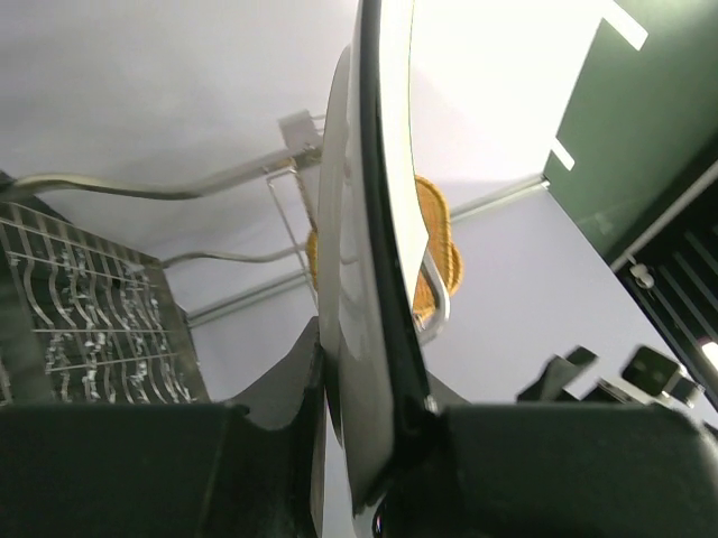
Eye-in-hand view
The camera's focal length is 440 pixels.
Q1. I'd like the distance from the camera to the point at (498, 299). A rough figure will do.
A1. 985 mm, roughly.

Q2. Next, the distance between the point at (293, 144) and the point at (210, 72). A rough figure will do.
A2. About 237 mm apart.

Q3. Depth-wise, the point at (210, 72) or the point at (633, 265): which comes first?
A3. The point at (210, 72), it seems.

